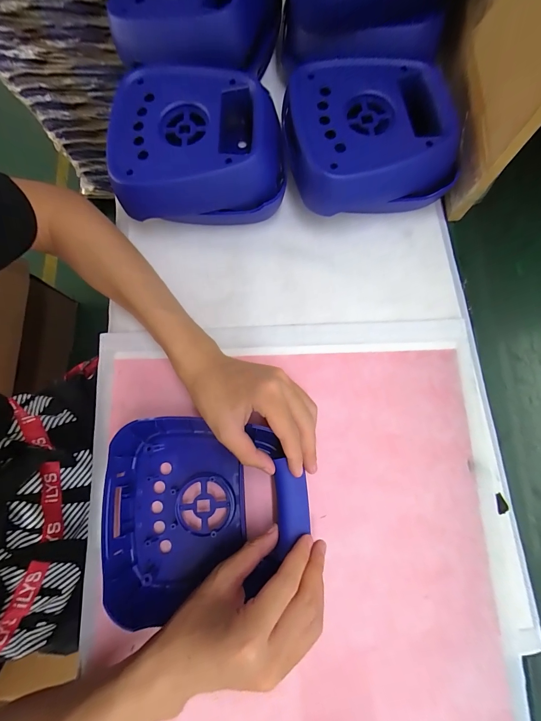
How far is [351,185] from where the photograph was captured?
1.017 ft

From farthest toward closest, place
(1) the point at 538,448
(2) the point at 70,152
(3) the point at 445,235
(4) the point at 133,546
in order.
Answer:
1. (2) the point at 70,152
2. (3) the point at 445,235
3. (1) the point at 538,448
4. (4) the point at 133,546

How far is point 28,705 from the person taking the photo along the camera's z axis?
25.0cm

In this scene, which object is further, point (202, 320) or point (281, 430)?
point (202, 320)

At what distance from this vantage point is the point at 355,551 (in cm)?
29.5

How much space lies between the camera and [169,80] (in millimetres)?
328

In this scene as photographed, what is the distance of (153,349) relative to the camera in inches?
13.13

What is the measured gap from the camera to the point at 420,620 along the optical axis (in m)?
0.286

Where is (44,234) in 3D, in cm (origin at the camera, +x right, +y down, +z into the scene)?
(-22.0, -12.3, 29.7)

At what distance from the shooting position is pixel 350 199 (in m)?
0.327

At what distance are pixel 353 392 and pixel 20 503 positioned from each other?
1.265 feet

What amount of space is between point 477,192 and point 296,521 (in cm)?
38.0

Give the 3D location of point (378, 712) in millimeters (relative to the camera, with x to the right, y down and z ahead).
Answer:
(96, 314, 272)

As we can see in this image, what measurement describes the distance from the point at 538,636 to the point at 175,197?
0.544 m

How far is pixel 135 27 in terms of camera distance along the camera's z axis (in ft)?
1.186

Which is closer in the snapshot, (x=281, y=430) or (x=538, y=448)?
(x=281, y=430)

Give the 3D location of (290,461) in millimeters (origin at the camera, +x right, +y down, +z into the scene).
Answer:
(17, 84, 256)

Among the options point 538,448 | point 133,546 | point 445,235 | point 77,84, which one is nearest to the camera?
point 133,546

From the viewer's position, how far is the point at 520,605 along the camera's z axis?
0.931ft

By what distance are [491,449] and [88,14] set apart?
3.648 feet

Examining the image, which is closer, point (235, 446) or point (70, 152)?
point (235, 446)

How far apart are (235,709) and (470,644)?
0.721 ft

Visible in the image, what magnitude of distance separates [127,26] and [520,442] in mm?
651
